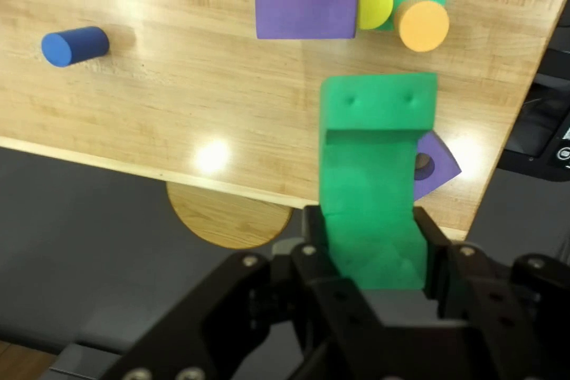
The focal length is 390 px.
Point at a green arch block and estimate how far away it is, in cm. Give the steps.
Location: (377, 174)
Edges: (375, 289), (378, 75)
Size in pixels = √((378 - 375)² + (289 - 75)²) = 214 px
Actual size ≈ 7.7 cm
Depth = focal length × actual size / size in pixels = 390 × 7.7 / 214 = 14.0 cm
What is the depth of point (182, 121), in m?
0.55
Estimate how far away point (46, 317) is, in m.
2.44
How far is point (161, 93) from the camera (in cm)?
53.6
